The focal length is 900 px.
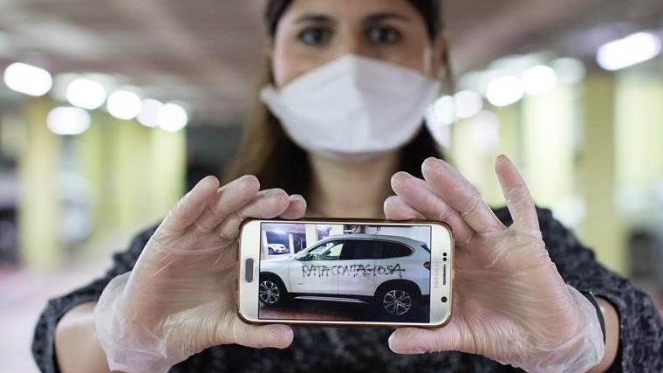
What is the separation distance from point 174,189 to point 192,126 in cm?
44

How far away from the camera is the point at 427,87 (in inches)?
58.3

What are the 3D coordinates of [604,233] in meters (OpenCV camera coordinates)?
(3.04, 0.52, 9.96)

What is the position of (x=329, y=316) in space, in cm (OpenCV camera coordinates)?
(0, 14, 96)

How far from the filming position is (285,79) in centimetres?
147

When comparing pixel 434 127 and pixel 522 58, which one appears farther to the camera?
pixel 522 58

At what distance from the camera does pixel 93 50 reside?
562 cm

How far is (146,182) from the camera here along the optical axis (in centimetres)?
348

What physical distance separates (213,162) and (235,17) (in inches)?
250

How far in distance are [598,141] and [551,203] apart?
2566mm

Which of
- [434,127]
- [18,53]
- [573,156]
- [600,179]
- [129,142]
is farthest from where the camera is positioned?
[573,156]

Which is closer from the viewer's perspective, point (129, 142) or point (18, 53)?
point (129, 142)

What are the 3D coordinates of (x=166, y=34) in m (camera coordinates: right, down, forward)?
(-1.66, -1.52, 9.00)

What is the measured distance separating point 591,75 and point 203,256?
9.66 metres

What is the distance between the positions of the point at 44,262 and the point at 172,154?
80 cm

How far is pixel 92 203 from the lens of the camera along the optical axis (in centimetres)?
412

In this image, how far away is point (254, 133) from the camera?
1592 mm

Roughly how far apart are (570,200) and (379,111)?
1161cm

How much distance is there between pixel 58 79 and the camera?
11.5ft

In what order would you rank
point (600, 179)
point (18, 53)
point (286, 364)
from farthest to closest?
1. point (600, 179)
2. point (18, 53)
3. point (286, 364)

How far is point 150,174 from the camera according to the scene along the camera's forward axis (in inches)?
129

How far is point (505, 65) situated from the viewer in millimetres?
11000

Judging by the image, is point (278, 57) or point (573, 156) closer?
point (278, 57)
